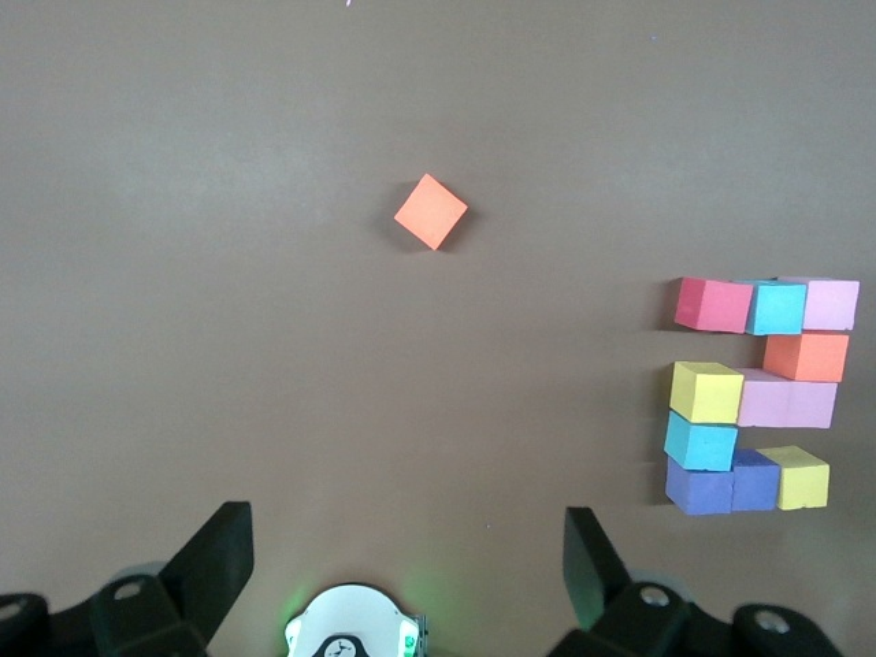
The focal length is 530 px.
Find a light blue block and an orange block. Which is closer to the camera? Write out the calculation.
Light blue block: pixel (694, 445), depth ~ 66.4 cm
Orange block: pixel (430, 211), depth ~ 59.8 cm
Comparison: 59.8 < 66.4
Closer: orange block
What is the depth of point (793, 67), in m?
0.64
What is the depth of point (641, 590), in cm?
10.7
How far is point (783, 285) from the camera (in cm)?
63.2
